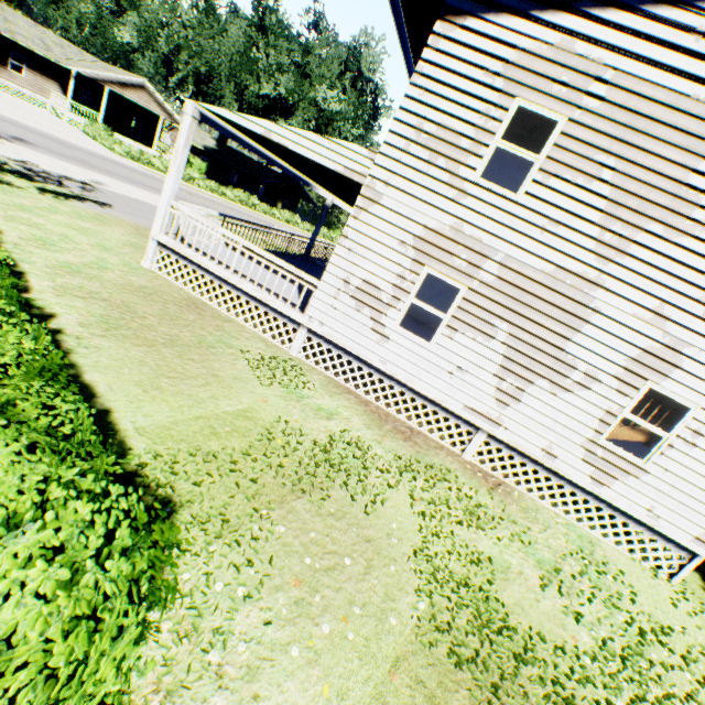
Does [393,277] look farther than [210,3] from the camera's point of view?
No

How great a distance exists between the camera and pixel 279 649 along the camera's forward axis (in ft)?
10.5

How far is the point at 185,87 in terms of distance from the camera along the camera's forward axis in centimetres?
5603

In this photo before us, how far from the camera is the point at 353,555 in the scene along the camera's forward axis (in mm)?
4480

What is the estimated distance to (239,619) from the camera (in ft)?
10.7

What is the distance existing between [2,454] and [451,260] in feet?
24.6

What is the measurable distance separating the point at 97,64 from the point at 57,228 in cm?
4111

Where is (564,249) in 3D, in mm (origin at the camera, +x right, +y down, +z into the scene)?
(4227, -2053, 7027)

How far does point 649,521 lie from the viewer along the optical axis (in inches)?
293

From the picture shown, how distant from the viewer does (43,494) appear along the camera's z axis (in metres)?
2.23

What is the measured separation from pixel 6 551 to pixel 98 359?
16.0ft

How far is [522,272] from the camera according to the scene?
7320mm

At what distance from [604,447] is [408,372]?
4.41 m

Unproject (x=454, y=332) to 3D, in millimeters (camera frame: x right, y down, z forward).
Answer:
(2296, -459, 7941)

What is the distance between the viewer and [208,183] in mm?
35469

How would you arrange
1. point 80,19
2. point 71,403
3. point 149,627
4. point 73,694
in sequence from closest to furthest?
1. point 73,694
2. point 149,627
3. point 71,403
4. point 80,19

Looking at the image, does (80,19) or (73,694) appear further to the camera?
(80,19)

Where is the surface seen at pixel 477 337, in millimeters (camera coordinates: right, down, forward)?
(2774, -330, 7820)

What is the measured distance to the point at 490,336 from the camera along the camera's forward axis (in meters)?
7.74

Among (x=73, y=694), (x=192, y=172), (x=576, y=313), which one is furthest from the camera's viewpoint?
(x=192, y=172)

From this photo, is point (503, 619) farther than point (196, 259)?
No

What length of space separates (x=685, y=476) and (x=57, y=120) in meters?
48.0

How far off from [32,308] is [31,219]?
5.30 m
